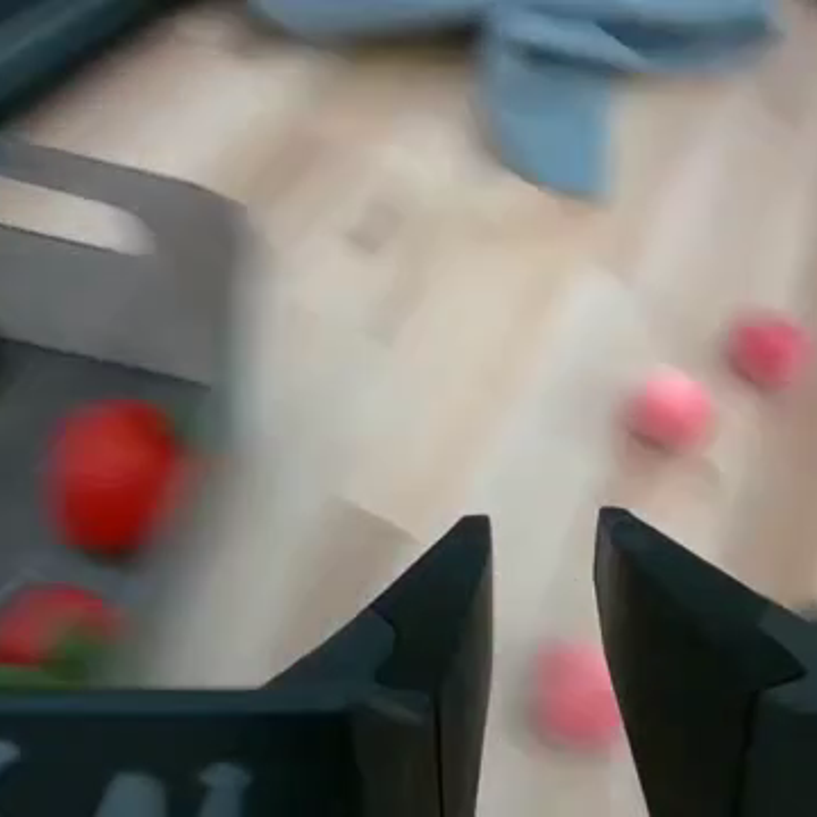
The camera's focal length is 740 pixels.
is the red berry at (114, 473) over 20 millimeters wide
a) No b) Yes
b)
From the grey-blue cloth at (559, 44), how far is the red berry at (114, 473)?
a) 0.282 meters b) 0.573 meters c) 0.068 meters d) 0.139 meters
a)
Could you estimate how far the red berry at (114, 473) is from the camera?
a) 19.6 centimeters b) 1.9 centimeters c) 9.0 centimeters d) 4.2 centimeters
a)
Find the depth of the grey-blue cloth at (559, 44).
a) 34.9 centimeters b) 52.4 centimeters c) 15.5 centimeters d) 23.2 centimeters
a)
